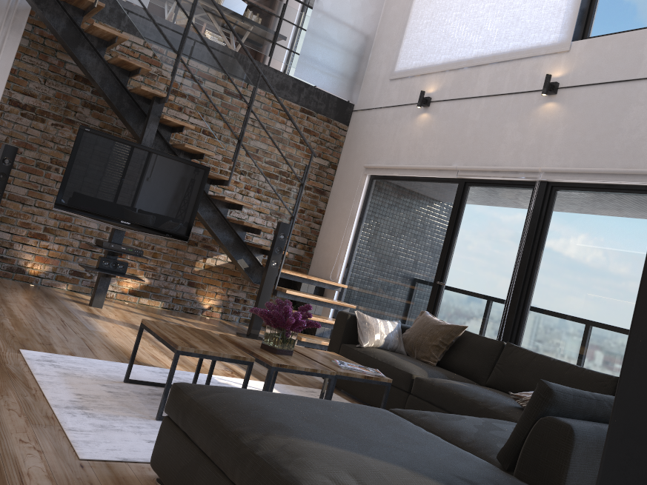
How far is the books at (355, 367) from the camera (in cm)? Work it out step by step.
Edges: (333, 362), (381, 372)
Real span ≈ 29.1 cm
Span in pixels = sqrt((381 - 333)^2 + (372 - 362)^2) = 49 px
Focal length ≈ 660 px
Depth = focal length * real span / span in pixels = 660 * 29.1 / 49 = 392.0 cm
